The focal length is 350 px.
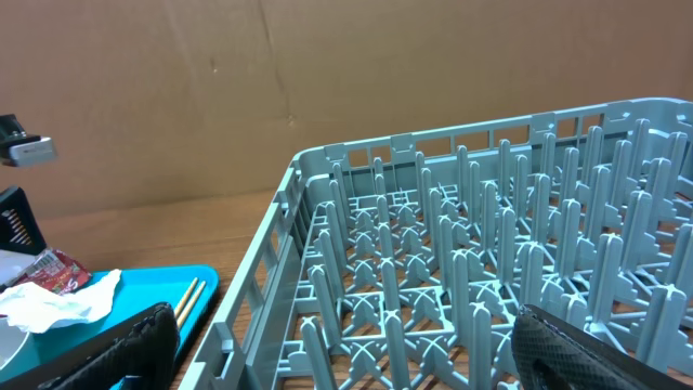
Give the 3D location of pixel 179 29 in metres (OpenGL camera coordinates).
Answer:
(-0.258, 0.258, -0.547)

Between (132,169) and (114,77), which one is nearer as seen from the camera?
(114,77)

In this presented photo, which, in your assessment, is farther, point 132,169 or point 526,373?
point 132,169

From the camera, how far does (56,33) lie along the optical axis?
0.57 metres

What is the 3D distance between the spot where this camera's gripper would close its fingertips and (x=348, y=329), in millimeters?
237

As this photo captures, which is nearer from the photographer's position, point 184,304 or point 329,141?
point 184,304

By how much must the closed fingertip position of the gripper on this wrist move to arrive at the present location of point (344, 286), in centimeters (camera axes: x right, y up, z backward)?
(0.2, -6.7, -29.0)

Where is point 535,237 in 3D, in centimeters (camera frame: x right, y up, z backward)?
(19.8, -4.5, -36.0)

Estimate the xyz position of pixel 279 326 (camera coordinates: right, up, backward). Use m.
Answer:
(-0.055, -0.115, -0.303)

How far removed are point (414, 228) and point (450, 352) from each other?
0.18m

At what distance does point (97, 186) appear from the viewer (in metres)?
0.70

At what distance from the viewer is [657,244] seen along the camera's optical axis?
0.34m

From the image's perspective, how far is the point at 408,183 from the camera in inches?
19.09

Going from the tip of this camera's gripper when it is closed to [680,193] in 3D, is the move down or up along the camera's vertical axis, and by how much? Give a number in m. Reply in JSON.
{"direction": "up", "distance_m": 0.035}

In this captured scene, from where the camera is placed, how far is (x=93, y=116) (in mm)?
629

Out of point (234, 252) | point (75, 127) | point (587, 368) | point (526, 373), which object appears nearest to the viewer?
point (587, 368)

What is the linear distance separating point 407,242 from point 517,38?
353 mm

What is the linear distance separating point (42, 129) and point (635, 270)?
910mm

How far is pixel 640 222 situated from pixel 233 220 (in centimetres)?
51.7

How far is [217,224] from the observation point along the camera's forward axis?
57.3 cm

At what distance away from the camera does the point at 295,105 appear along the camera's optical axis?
58.6cm

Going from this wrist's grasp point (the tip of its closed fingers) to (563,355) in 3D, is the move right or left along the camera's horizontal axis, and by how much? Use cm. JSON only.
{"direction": "right", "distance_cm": 4.7}

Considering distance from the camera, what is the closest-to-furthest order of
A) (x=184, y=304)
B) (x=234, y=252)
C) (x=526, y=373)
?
(x=526, y=373), (x=184, y=304), (x=234, y=252)

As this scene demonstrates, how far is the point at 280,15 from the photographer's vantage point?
525mm

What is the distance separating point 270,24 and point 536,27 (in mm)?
393

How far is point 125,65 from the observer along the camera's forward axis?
58.0cm

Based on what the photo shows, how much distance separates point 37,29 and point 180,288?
507 millimetres
